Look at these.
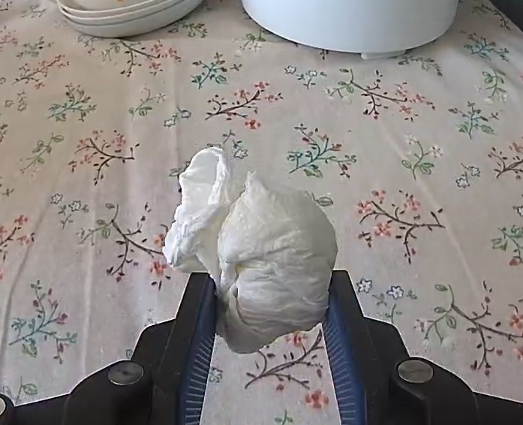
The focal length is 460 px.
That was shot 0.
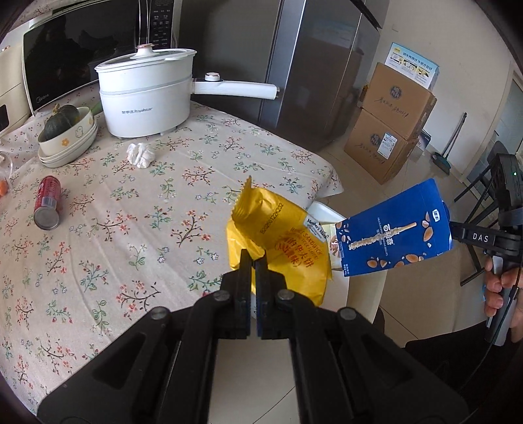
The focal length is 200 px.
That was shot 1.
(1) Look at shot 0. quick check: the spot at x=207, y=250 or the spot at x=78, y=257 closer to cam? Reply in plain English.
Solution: Depth-wise, of the spot at x=207, y=250 and the spot at x=78, y=257, the nearer is the spot at x=207, y=250.
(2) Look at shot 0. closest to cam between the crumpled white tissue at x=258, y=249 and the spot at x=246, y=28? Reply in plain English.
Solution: In the depth comparison of the crumpled white tissue at x=258, y=249 and the spot at x=246, y=28, the closer one is the crumpled white tissue at x=258, y=249.
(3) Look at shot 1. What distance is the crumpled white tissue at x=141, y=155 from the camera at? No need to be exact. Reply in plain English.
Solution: From the lens, the crumpled white tissue at x=141, y=155 is about 31 centimeters away.
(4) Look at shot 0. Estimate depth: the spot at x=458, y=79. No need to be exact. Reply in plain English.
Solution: The spot at x=458, y=79 has a depth from the camera of 36 centimeters.
